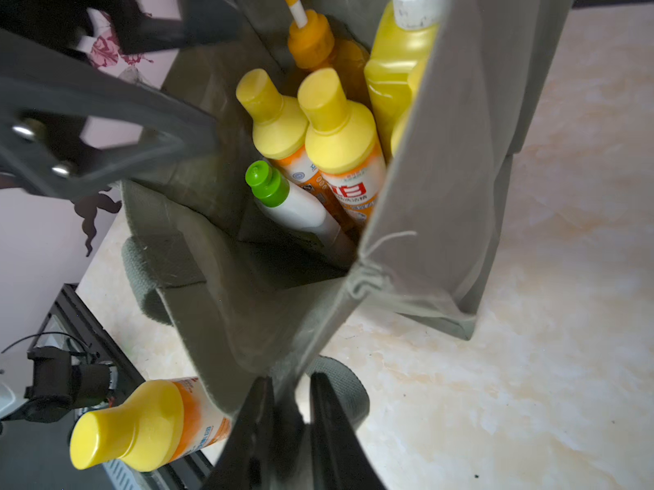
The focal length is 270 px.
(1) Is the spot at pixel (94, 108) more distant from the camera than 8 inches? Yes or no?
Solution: no
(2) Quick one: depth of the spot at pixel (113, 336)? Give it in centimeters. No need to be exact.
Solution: 50 centimeters
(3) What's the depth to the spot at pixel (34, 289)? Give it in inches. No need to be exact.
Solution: 22 inches
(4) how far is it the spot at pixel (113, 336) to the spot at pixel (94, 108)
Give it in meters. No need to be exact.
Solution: 0.58 meters
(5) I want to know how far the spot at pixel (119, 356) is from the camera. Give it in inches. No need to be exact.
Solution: 19 inches
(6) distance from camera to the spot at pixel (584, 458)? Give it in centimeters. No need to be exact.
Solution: 27 centimeters
